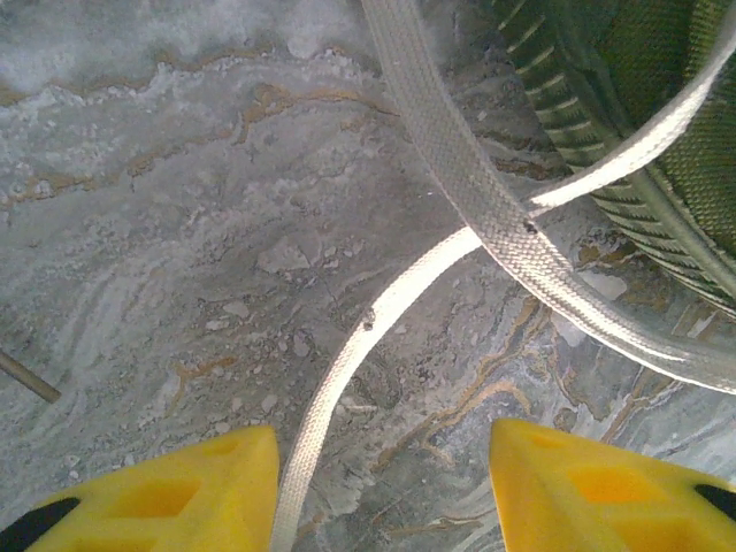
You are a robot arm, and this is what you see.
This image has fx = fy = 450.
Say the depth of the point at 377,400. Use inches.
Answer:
approximately 4.4 in
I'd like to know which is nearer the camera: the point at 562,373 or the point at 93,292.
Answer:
the point at 93,292
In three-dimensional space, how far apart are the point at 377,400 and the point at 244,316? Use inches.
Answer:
approximately 1.5 in
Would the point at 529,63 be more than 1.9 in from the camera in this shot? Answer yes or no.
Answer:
yes
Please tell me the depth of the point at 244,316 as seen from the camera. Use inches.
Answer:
approximately 4.1 in
